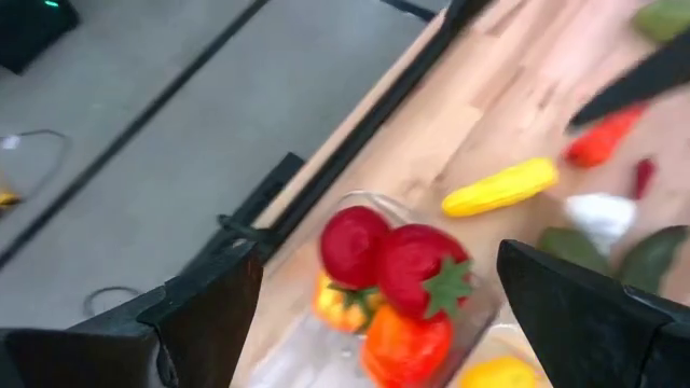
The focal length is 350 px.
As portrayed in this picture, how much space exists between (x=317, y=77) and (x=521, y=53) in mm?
1203

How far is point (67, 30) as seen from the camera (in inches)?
76.38

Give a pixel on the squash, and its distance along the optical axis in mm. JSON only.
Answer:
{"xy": [499, 185], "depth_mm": 360}

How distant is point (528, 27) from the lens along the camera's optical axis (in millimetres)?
476

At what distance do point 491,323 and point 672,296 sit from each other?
218mm

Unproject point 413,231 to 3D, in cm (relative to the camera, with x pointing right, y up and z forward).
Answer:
(4.7, -2.4, 25.1)

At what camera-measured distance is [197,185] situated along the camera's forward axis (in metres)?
1.43

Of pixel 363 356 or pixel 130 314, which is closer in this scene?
pixel 130 314

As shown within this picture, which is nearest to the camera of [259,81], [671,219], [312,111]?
[671,219]

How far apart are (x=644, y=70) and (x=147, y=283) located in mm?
1495

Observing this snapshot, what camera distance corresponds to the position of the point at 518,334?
334 millimetres

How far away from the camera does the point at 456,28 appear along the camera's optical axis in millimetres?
480

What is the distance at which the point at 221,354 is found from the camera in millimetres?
81

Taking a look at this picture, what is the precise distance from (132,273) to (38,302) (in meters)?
0.38

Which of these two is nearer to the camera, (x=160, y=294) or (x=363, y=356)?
(x=160, y=294)

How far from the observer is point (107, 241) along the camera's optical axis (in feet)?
4.56

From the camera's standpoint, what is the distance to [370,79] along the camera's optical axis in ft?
4.92

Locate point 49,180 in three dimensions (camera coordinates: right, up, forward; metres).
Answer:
(-1.352, 0.078, 1.559)
